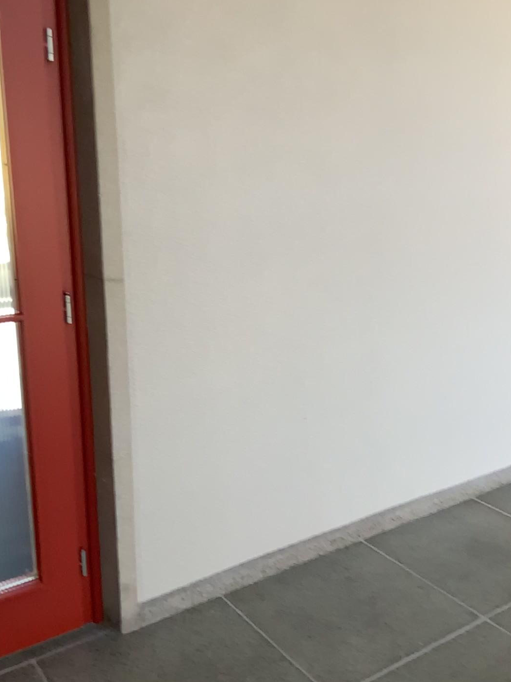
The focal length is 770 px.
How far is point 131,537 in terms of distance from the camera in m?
2.59

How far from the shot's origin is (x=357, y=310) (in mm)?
3013

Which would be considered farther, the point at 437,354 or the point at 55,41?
the point at 437,354

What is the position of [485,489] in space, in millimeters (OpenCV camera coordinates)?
(1074, 693, 3606)

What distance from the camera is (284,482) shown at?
300 centimetres

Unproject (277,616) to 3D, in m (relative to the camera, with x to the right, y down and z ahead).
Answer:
(0.08, 0.95, 2.70)

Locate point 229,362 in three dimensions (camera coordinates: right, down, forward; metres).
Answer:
(-0.09, 0.07, 2.74)

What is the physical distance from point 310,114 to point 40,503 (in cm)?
161

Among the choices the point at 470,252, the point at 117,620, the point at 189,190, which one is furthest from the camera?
the point at 470,252

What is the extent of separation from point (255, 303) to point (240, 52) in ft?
2.81

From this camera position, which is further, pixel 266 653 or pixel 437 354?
pixel 437 354

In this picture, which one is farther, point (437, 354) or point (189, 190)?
point (437, 354)

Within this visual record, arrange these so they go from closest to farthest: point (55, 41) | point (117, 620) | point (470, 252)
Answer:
point (55, 41) < point (117, 620) < point (470, 252)

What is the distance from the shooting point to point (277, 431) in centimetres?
292

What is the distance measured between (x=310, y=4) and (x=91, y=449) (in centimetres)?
168

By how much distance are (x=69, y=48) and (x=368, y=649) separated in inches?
82.3

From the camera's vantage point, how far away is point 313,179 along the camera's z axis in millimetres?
2765

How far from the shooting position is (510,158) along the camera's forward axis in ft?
11.0

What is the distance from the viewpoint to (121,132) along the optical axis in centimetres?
229

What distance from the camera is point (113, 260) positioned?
93.2 inches

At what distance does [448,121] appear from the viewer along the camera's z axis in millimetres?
3082

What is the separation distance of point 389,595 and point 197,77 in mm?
1918

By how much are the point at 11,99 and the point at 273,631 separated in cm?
188
